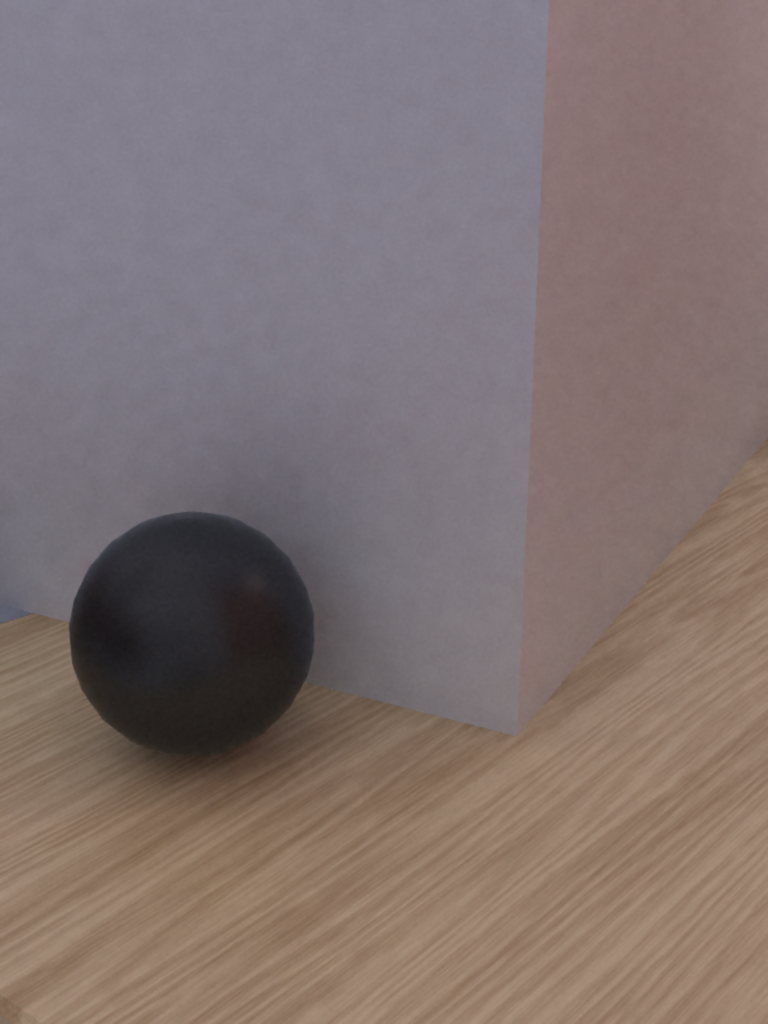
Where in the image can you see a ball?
[191,634]

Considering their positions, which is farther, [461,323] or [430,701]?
[430,701]

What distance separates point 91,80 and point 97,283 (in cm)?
4.9

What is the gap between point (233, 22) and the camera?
0.333m

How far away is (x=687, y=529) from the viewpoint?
48.0cm

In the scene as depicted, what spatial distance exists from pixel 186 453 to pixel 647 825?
14.6cm

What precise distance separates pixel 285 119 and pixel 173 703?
132 millimetres

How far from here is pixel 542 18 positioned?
30.1cm

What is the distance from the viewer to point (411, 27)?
0.314 metres

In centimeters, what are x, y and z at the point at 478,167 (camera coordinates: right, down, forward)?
(2.0, -7.3, 31.8)

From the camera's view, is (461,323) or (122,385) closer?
(461,323)

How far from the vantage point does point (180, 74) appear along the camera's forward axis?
1.127 feet

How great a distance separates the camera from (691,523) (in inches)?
19.04

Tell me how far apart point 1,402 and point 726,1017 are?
0.243 metres

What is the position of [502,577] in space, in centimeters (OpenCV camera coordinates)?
(2.8, 1.5, 34.9)

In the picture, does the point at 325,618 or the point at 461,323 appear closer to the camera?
the point at 461,323

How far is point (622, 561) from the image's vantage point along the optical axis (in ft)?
1.373

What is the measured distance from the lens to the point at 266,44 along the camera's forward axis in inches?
13.03
